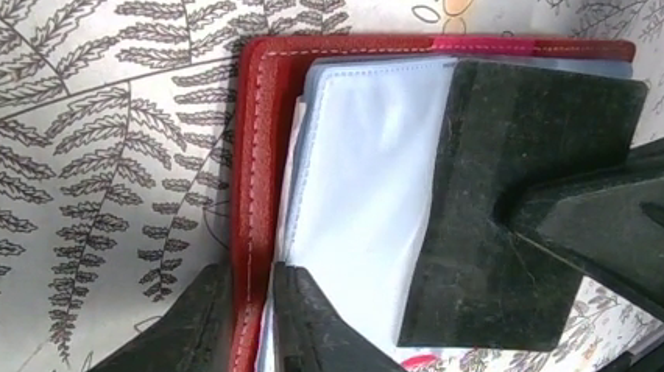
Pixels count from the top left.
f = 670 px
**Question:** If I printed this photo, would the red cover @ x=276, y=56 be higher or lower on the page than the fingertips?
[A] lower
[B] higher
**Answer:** B

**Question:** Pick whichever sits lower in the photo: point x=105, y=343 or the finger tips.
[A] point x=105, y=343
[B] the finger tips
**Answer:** A

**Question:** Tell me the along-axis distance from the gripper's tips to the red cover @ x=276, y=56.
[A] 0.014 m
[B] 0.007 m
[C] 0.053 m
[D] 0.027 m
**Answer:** D

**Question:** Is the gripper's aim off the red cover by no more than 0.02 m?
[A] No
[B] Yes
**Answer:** A

